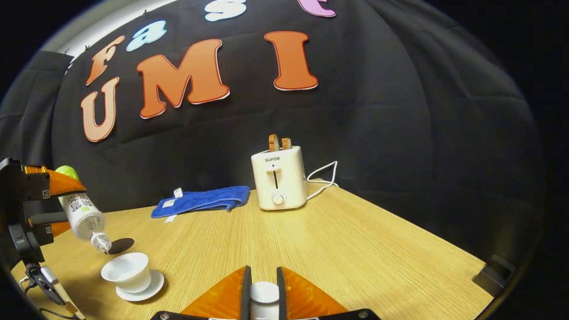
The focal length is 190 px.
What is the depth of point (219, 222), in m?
0.509
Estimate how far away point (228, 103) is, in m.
0.665
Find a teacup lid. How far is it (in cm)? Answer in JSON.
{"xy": [264, 308], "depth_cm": 9.9}
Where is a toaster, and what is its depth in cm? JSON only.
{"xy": [278, 172], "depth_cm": 48.7}
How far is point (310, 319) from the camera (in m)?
0.069
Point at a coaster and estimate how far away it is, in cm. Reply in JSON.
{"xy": [121, 244], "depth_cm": 40.7}
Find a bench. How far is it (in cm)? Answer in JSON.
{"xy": [354, 252], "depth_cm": 26.6}
